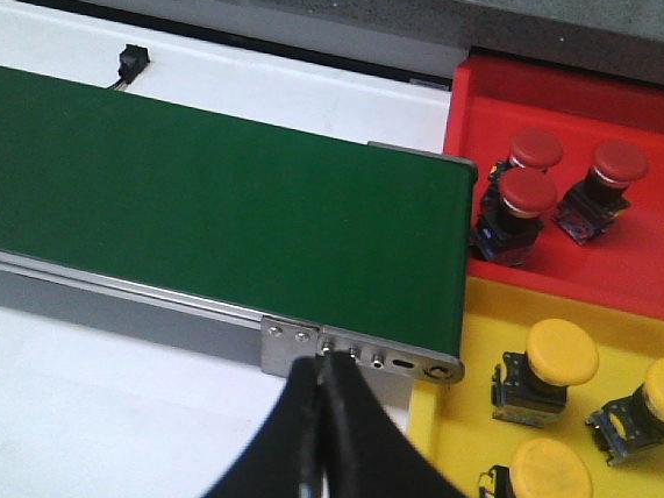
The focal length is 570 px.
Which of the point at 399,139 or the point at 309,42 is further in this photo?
the point at 309,42

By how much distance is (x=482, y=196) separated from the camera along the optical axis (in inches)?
18.68

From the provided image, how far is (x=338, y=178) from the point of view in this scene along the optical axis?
1.245 ft

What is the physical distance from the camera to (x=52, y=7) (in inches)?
23.15

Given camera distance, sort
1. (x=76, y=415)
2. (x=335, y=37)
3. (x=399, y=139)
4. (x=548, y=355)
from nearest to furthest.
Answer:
(x=548, y=355) → (x=76, y=415) → (x=399, y=139) → (x=335, y=37)

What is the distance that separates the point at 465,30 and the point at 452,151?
119mm

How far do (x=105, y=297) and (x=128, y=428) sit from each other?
9.6 cm

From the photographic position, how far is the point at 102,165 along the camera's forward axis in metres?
0.368

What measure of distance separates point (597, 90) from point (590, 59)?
38 mm

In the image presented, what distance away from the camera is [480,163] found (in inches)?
19.58

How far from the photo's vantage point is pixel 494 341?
1.296ft

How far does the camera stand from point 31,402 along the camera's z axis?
0.344 meters

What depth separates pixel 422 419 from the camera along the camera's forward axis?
32.8 centimetres

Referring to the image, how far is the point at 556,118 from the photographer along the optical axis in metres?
0.542

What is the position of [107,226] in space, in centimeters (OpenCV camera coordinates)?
(-13.4, -1.4, 34.0)

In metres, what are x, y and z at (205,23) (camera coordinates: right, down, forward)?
(-0.127, -0.225, 0.571)

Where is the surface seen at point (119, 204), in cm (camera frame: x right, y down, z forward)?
(-13.1, -2.8, 35.1)

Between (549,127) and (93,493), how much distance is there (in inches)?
18.35

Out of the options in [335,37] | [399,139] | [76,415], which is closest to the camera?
[76,415]

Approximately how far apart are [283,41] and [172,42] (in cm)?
11.1

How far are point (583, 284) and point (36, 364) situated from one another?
37.9cm

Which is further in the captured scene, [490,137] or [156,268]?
[490,137]

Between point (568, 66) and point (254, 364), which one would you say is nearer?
point (254, 364)
